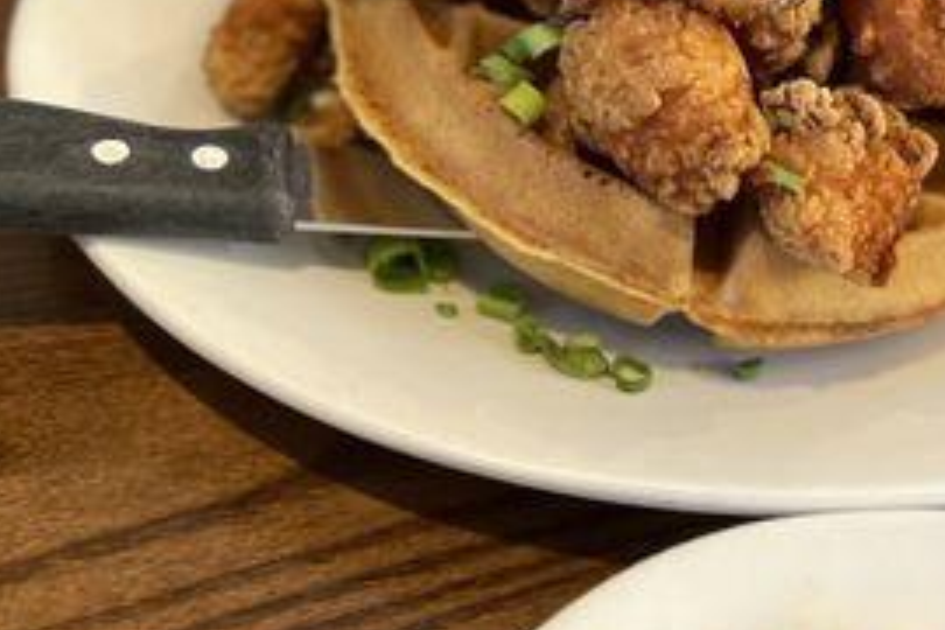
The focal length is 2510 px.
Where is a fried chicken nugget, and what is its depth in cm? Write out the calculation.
Location: (663, 99)
Endpoints: (596, 5), (736, 190)
Apparent size = √((736 - 596)² + (190 - 5)²) = 232 px
Actual size ≈ 4.5 cm
Distance from the camera = focal length · actual size / apparent size = 2510 · 4.5 / 232 = 48.7 cm
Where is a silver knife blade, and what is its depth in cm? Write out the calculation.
Location: (369, 197)
Endpoints: (309, 176), (474, 236)
Apparent size = √((474 - 309)² + (236 - 176)²) = 176 px
Actual size ≈ 3.7 cm
Distance from the camera = focal length · actual size / apparent size = 2510 · 3.7 / 176 = 52.8 cm
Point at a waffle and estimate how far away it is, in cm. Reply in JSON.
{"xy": [631, 225], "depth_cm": 50.3}
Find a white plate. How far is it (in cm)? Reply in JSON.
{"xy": [810, 425], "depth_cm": 51.7}
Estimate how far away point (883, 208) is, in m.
0.501
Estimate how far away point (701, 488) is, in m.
0.492
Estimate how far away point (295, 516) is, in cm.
49.9
